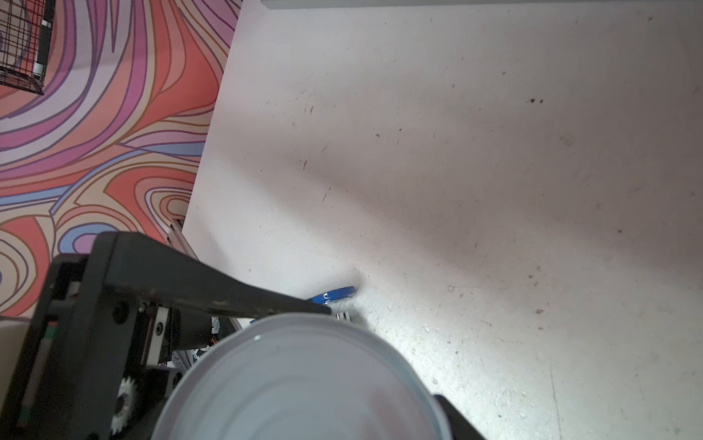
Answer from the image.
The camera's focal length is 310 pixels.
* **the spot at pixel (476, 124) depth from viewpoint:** 25.9 centimetres.
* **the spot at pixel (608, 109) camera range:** 21.1 centimetres.
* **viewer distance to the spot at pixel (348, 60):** 36.0 centimetres.
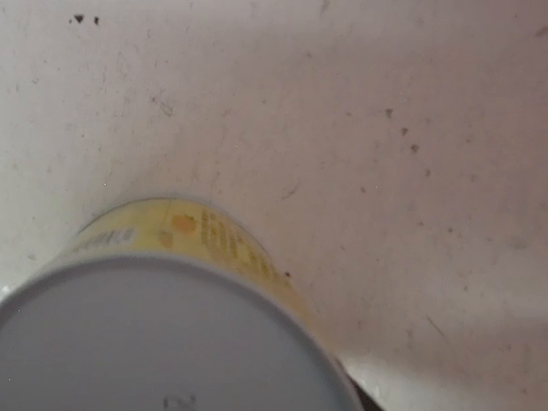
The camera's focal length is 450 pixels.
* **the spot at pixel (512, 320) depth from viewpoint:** 15.1 centimetres.
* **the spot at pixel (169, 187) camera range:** 12.9 centimetres.
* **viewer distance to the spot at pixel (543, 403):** 15.6 centimetres.
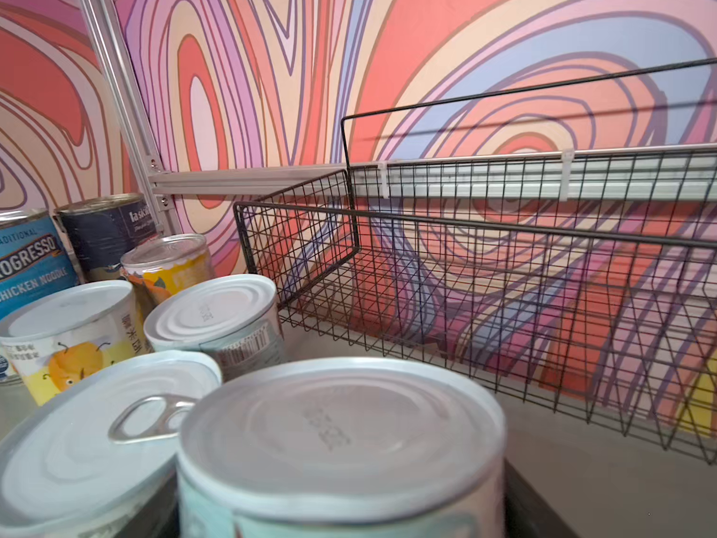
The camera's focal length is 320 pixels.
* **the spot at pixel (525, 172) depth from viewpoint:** 25.5 centimetres.
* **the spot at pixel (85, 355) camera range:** 19.1 centimetres.
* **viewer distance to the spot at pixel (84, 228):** 27.7 centimetres.
